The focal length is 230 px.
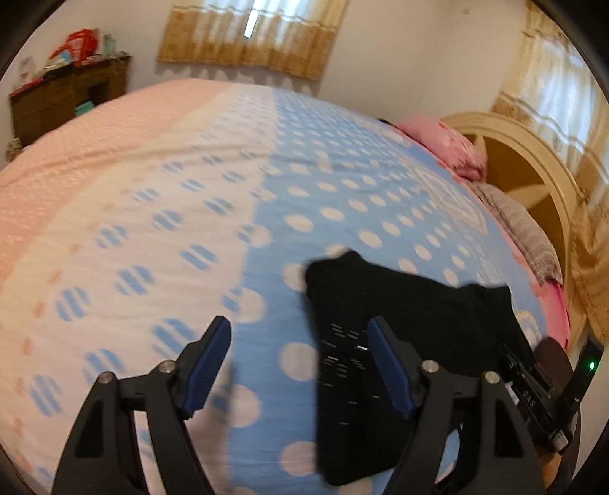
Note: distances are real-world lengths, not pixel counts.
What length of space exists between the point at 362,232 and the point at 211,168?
0.22 metres

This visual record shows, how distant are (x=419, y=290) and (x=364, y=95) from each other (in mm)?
2360

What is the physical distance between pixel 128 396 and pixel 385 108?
2.61 m

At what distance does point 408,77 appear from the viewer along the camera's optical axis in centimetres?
160.5

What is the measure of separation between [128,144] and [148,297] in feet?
0.99

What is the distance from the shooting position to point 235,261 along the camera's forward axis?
195 millimetres

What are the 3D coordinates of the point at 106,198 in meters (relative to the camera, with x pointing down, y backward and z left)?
(-0.068, -0.187, 0.212)

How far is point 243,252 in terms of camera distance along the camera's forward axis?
0.20 m

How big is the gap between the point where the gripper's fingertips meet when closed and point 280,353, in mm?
42

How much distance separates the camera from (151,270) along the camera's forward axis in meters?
0.16

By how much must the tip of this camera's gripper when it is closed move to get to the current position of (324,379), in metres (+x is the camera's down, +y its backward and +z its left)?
(0.043, -0.007, -0.018)

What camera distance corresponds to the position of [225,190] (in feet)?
0.84

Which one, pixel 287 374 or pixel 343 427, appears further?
pixel 287 374

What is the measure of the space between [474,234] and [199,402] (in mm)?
611

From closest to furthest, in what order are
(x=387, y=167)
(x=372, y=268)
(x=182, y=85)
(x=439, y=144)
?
1. (x=372, y=268)
2. (x=387, y=167)
3. (x=182, y=85)
4. (x=439, y=144)

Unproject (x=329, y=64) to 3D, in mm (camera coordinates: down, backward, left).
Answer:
(-1809, -1576, -294)

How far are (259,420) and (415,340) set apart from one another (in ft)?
0.44

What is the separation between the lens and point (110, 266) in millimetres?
145

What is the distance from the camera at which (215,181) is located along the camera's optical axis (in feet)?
0.87

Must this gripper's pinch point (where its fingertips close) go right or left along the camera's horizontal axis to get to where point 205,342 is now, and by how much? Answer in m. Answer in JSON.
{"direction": "left", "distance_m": 0.038}

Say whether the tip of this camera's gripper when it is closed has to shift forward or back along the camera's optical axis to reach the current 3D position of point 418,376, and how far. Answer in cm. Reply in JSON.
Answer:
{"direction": "back", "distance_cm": 6.2}

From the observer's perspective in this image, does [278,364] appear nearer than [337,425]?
No

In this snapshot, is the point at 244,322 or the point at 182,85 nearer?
the point at 244,322

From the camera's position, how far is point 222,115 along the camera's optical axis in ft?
1.54

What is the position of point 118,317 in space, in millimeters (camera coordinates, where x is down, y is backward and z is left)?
(40, -124, 126)

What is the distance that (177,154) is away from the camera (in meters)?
0.29

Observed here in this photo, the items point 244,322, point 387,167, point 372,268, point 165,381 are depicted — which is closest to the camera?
point 165,381
